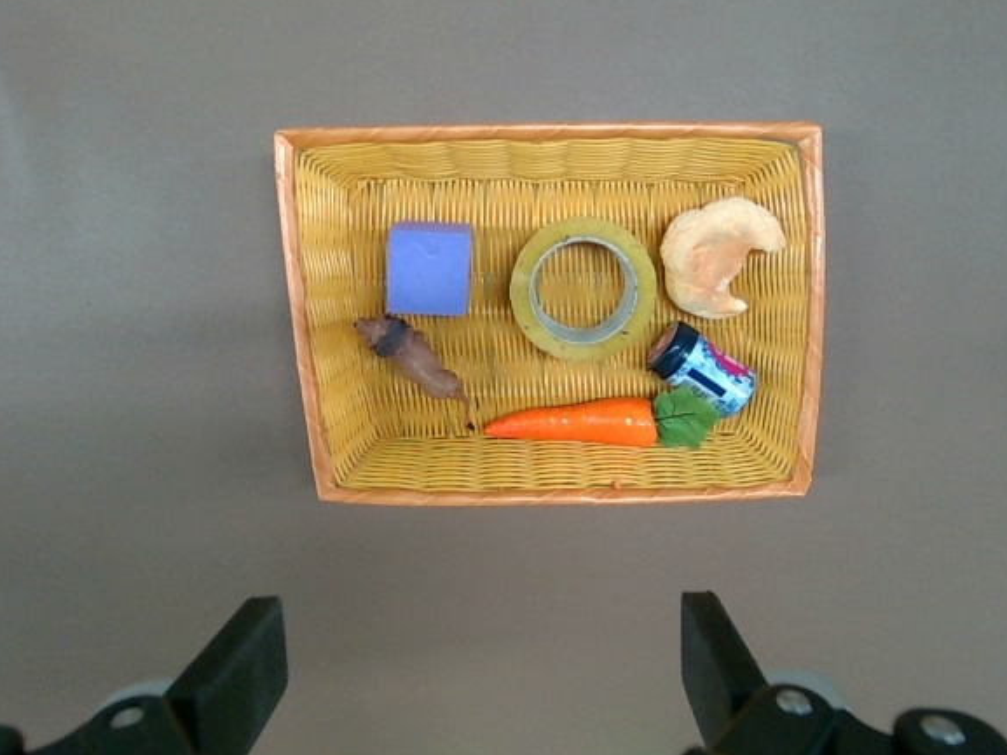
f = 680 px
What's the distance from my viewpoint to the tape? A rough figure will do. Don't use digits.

Five hundred eighteen millimetres

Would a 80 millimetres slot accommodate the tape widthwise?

No

